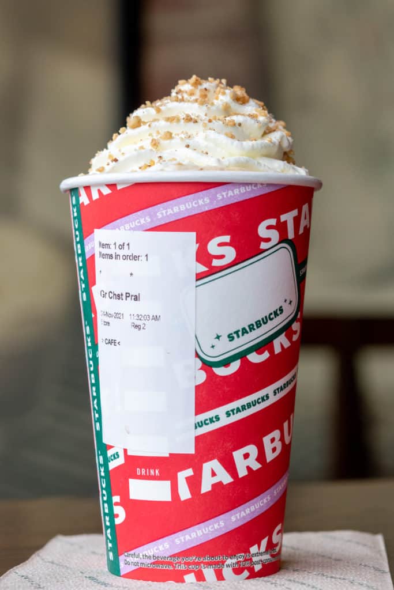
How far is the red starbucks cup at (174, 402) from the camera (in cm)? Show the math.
Edges: (189, 173), (189, 581)
Actual span ~ 13.0 cm
Span in pixels = 581 - 173 = 408 px
Focal length ~ 1750 px
Depth = focal length * actual span / span in pixels = 1750 * 13.0 / 408 = 55.8 cm
